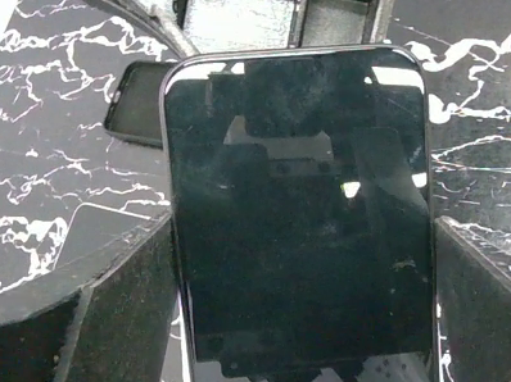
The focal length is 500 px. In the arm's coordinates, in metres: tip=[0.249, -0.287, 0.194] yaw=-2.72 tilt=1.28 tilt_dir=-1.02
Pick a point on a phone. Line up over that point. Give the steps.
Phone: pixel (297, 146)
Where the gripper would land: (311, 228)
Offset right in the image ≈ 0.008 m (measured in the arm's xy plane; from this camera angle, the point appears left of the landing spot)
Offset up in the image ≈ 0.014 m
Image right, in the arm's axes = (cos(yaw), sin(yaw)) = (cos(-2.72), sin(-2.72)) = (-0.912, -0.409)
Image up, in the arm's axes = (-sin(yaw), cos(yaw)) = (0.409, -0.912)
Move = offset right × image right + offset up × image up = 0.008 × (-0.912, -0.409) + 0.014 × (0.409, -0.912) = (-0.002, -0.016) m
Goal = tip + move = (0.249, -0.287) + (-0.002, -0.016) = (0.247, -0.303) m
Distance to move = √((-0.002)² + (-0.016)²) = 0.016 m
Lined up before moving (within 0.02 m)? 0.016 < 0.02, so yes
